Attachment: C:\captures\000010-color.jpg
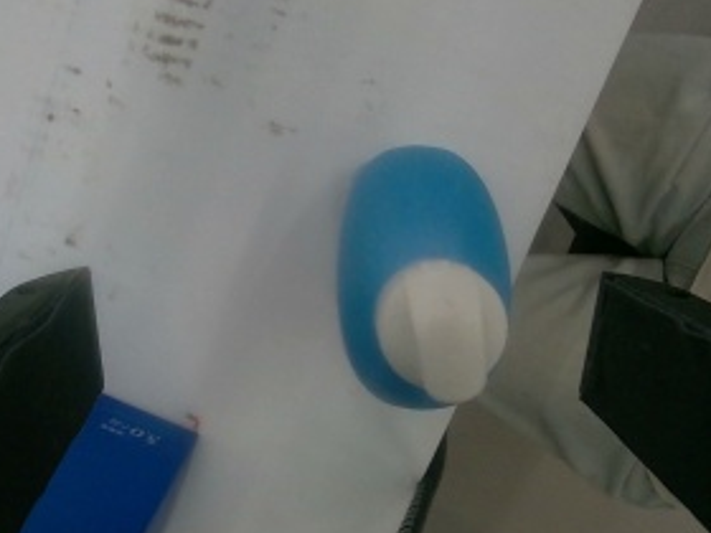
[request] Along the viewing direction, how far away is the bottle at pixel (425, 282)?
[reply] About 5.7 inches.
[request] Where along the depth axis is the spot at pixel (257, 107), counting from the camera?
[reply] About 12.4 inches.
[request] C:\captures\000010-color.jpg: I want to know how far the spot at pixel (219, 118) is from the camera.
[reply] About 12.4 inches.
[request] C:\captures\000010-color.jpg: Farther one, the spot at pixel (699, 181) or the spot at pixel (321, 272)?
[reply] The spot at pixel (699, 181).
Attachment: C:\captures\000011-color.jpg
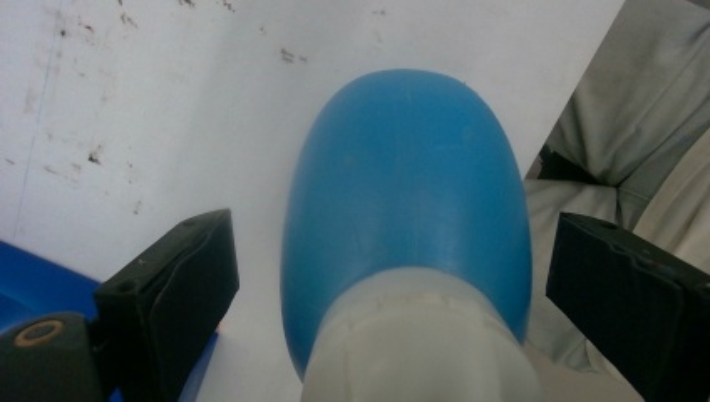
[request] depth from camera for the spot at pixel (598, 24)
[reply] About 8.0 inches.
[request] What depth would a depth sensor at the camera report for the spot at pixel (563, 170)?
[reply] About 17.7 inches.
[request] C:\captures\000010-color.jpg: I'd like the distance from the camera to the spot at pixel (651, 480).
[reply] About 18.9 inches.
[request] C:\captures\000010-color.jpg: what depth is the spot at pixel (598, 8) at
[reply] About 12.5 inches.
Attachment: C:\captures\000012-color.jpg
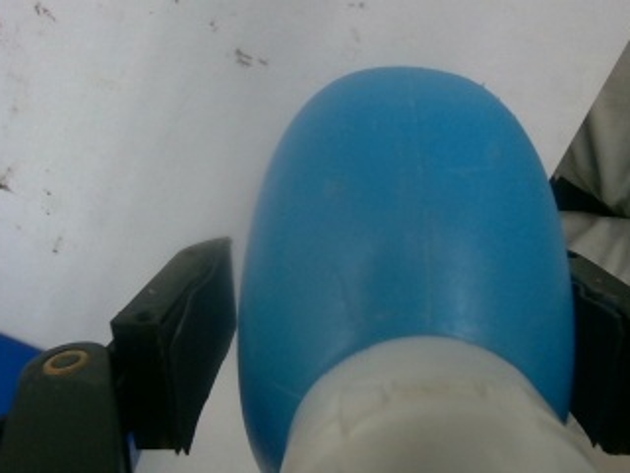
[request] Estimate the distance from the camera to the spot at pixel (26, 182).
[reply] About 9.0 inches.
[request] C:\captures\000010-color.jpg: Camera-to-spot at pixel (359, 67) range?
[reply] About 12.4 inches.
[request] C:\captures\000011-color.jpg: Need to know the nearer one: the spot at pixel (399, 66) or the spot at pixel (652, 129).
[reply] The spot at pixel (399, 66).
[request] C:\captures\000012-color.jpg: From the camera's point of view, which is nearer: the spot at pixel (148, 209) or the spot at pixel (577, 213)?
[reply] The spot at pixel (148, 209).
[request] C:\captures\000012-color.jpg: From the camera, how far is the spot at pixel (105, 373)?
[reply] About 2.6 inches.
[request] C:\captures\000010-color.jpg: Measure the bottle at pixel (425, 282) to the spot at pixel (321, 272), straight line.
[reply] About 7.5 inches.
